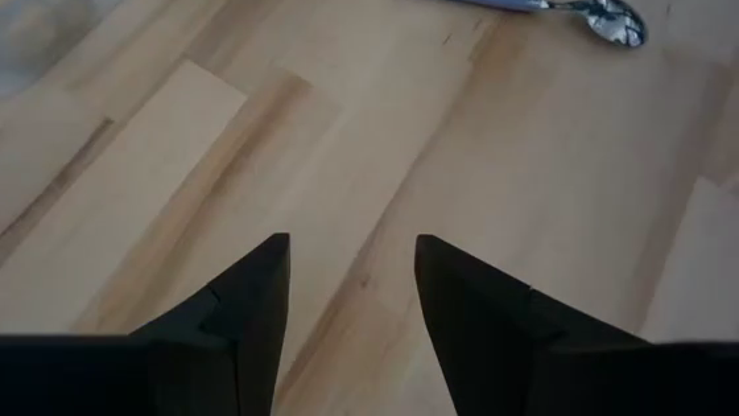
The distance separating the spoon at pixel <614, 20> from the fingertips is twenty-five centimetres.
